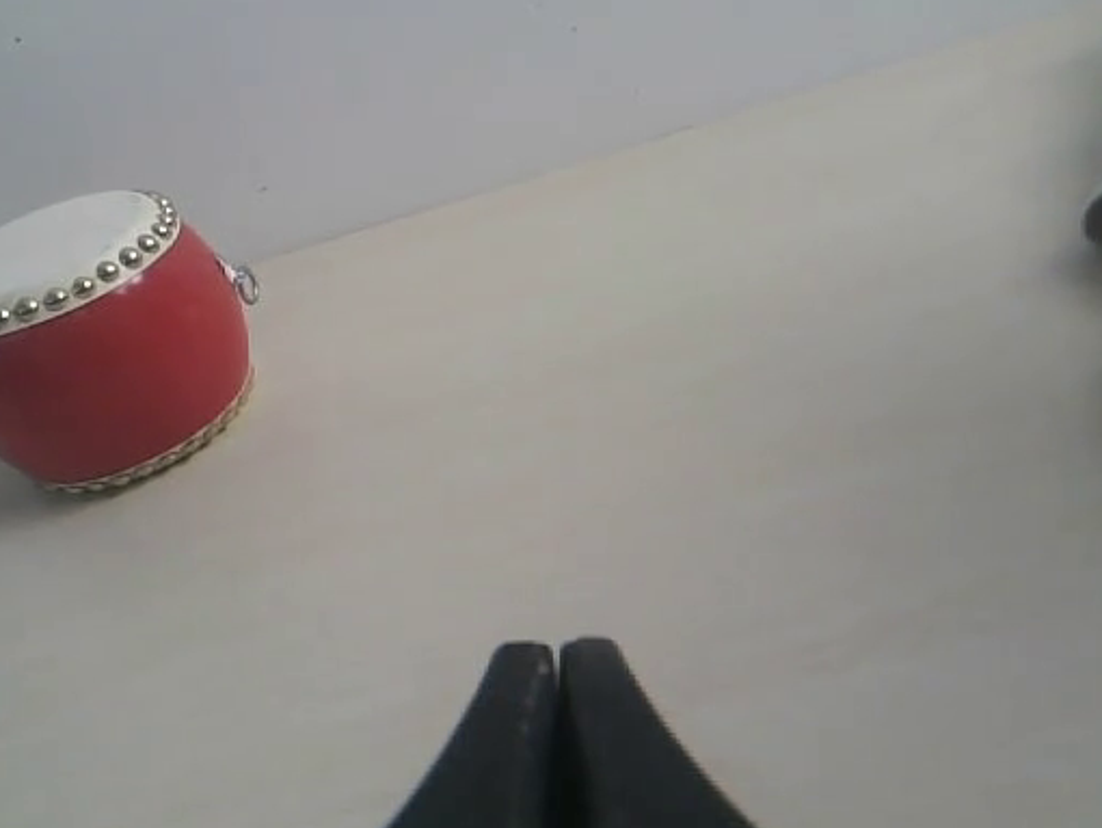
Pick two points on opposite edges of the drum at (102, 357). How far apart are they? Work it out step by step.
Physical size ≈ 14.1 cm
Endpoints: (45, 207), (148, 476)
Size in pixels = √((148 − 45)² + (476 − 207)²) = 288 px
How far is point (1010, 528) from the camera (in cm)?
34.7
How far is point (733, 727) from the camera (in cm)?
31.4
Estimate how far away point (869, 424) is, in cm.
40.4
